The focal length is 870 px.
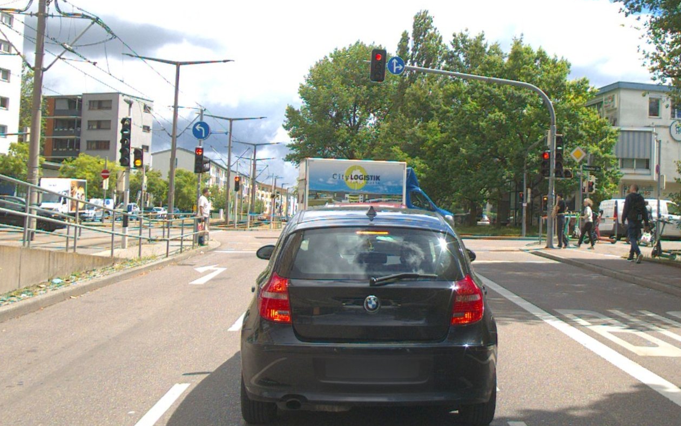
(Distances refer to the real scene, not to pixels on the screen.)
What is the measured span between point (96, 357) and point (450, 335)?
4315mm

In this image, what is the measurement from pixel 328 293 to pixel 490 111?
5615 cm

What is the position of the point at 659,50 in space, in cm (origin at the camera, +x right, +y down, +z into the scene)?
(854, -415, 2284)

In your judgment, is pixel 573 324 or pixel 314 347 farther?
pixel 573 324

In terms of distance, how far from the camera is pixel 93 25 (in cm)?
2899

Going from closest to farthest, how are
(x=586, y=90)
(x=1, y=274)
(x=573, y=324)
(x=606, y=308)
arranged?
1. (x=573, y=324)
2. (x=1, y=274)
3. (x=606, y=308)
4. (x=586, y=90)

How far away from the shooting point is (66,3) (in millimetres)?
25981

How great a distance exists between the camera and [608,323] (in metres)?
11.1

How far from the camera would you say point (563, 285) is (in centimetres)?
1620

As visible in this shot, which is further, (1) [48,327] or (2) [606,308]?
(2) [606,308]

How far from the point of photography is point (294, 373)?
5.28 metres

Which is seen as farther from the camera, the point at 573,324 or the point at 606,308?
the point at 606,308

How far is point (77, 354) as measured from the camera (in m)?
8.53

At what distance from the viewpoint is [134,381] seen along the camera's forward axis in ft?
24.0

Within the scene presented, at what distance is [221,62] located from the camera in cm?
5323

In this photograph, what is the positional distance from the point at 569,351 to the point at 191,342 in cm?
394

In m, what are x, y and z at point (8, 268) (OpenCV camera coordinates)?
(-4.52, 0.71, 12.17)

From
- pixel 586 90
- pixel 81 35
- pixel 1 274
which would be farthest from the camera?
pixel 586 90

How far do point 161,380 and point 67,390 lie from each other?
28.9 inches

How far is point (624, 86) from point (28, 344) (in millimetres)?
58307

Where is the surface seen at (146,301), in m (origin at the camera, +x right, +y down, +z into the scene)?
(-2.82, 1.22, 12.87)

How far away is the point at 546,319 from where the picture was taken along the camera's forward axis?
37.2 feet

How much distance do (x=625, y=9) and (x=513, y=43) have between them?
182 ft
